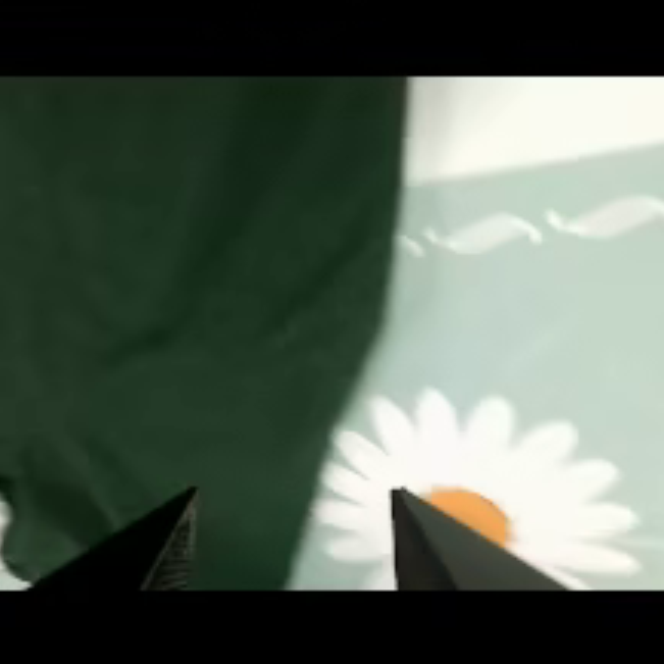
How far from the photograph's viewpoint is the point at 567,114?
0.656 ft

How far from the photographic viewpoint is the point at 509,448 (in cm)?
24.9

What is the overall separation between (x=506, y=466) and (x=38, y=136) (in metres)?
0.213

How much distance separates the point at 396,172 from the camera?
223 millimetres

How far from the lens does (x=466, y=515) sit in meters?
0.267

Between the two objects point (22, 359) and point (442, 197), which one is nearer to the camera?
point (442, 197)

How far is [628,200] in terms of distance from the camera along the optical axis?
0.667 ft

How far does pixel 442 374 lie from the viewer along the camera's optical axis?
0.246 meters

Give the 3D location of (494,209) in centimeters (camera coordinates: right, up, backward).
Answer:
(4.9, 3.7, -21.7)

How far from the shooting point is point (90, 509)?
0.345m

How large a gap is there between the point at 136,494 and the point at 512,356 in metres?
0.196

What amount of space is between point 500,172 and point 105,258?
155 mm

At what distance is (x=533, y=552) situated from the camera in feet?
0.866

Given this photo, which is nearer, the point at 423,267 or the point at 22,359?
the point at 423,267

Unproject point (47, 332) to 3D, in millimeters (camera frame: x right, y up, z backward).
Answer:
(-127, 0, -307)

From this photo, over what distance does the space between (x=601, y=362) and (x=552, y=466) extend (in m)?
0.043

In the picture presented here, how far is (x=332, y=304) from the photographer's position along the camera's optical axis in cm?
25.0

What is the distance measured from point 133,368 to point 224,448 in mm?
53

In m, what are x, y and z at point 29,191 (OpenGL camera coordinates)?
(-0.121, 0.056, -0.278)

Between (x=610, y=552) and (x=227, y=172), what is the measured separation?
19.0cm
